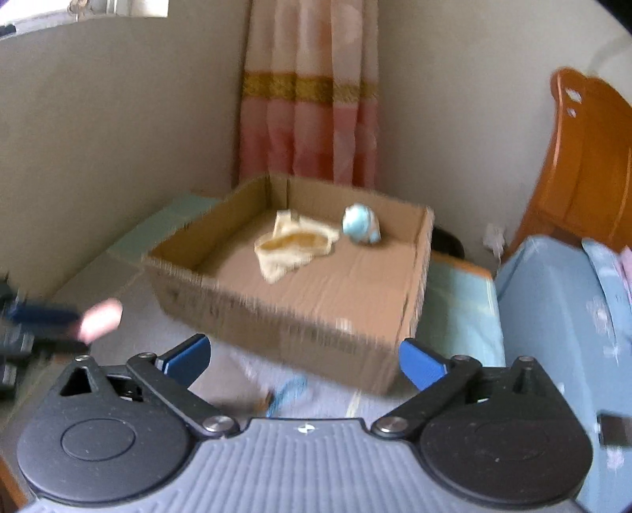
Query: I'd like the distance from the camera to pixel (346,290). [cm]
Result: 33.0 centimetres
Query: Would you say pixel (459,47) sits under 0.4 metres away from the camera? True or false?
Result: false
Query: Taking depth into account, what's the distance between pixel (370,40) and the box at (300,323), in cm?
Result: 75.8 centimetres
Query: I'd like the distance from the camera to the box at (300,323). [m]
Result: 0.214 metres
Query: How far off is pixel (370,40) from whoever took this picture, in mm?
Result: 579 millimetres
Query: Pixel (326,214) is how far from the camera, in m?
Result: 0.435 metres
